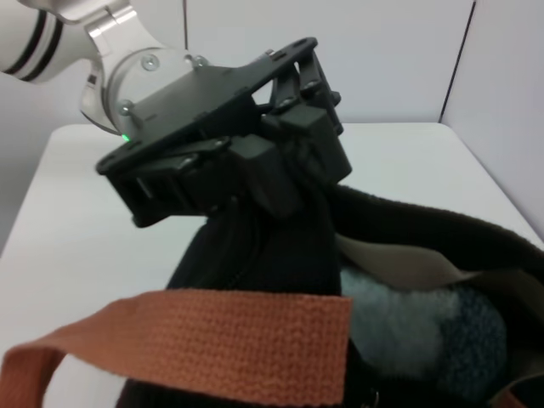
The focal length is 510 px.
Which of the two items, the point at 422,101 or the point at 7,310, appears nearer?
the point at 7,310

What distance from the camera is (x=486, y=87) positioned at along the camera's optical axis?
754 millimetres

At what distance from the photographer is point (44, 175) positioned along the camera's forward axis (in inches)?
26.58

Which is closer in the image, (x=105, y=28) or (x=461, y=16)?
(x=105, y=28)

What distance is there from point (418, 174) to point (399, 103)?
18.2 centimetres

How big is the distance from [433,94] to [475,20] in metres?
0.125

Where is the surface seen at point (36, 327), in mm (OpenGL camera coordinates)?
(-223, -113, -481)

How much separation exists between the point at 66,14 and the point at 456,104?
0.684 meters

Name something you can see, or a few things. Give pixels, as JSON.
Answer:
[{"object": "dark zipper track", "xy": [254, 243]}]

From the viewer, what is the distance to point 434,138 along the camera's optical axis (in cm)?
80.1

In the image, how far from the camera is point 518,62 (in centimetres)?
67.8

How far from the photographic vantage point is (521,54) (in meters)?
0.673

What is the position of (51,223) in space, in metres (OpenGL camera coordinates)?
(-0.262, -0.021, -0.600)

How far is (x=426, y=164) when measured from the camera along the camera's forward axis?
2.417 feet

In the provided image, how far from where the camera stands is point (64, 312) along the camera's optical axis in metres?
0.498

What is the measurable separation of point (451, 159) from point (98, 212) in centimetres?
49.2

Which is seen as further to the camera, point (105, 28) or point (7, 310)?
point (7, 310)

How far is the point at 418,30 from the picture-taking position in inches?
30.47
